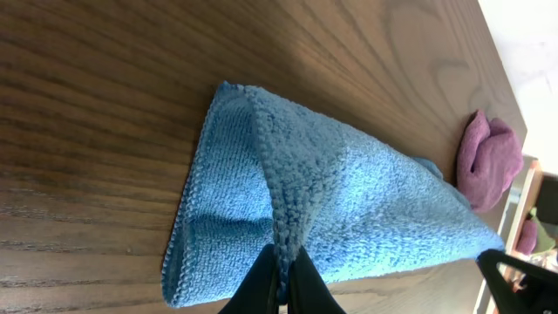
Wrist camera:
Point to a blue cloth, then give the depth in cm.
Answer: (350, 201), 14 cm
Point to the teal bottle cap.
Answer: teal bottle cap not visible
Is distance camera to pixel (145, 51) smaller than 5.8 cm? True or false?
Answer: false
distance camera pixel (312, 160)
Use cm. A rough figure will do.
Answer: 11
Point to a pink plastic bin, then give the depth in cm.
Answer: not in view
